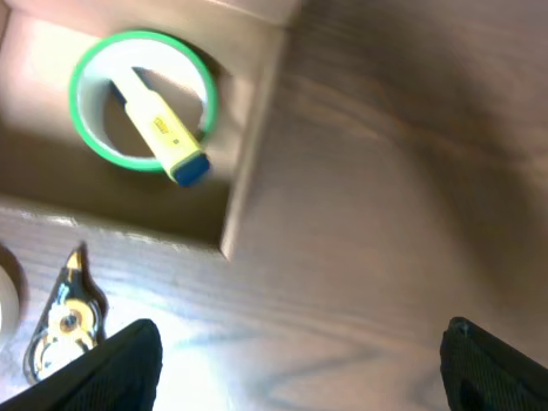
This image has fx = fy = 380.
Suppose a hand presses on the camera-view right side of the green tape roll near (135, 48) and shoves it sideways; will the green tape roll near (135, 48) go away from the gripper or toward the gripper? away from the gripper
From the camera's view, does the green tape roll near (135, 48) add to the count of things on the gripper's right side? no
